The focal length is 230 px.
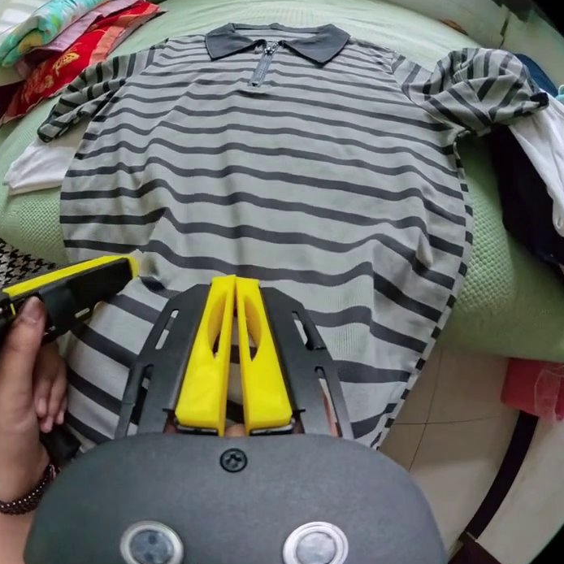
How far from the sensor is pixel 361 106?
21.5cm

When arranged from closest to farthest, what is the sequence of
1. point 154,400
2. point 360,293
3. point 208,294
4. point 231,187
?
point 154,400
point 208,294
point 360,293
point 231,187

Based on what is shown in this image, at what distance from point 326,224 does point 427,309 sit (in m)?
0.11

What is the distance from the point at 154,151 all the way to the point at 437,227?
28.8cm

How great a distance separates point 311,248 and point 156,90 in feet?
1.01

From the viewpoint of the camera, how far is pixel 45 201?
192mm

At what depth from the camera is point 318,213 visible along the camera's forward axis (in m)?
0.18

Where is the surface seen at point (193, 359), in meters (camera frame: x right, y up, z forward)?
(-0.030, -0.027, 0.071)

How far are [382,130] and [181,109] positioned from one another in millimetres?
231

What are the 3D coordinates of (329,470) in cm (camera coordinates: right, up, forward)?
(1.3, -4.4, 4.3)

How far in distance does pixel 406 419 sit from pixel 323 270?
0.61m

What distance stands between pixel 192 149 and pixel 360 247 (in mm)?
189

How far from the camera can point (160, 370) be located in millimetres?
64

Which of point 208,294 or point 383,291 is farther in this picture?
point 383,291

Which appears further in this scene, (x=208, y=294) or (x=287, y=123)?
(x=287, y=123)

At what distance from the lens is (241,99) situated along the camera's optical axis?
0.21 m

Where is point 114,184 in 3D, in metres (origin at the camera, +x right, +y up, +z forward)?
(-0.181, 0.112, 0.193)

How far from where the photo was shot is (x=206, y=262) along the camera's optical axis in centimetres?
17.2

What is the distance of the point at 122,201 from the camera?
0.19 m

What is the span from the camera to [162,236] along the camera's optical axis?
172 mm

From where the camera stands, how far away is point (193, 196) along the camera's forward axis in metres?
0.19

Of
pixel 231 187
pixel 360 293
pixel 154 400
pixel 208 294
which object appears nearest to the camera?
pixel 154 400

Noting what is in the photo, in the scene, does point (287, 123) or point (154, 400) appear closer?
point (154, 400)
